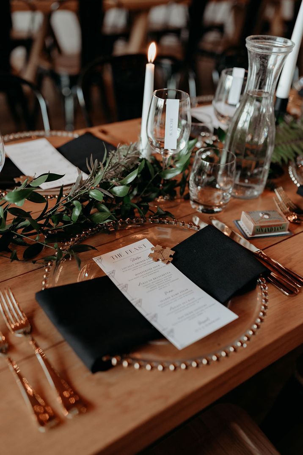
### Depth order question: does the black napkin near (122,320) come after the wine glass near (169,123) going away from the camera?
No.

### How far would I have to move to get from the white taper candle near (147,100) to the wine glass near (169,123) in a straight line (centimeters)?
6.7 cm

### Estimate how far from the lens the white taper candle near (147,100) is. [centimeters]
Looks like 99.8 cm.

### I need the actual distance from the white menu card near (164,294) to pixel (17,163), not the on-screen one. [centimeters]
~43.4 cm

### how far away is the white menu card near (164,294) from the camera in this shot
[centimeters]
It's 81.9 cm away.

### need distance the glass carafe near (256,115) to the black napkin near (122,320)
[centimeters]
46.8 cm

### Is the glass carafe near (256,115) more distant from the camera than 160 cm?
No.

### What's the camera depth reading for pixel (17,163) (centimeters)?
It's roughly 109.8 cm from the lens.

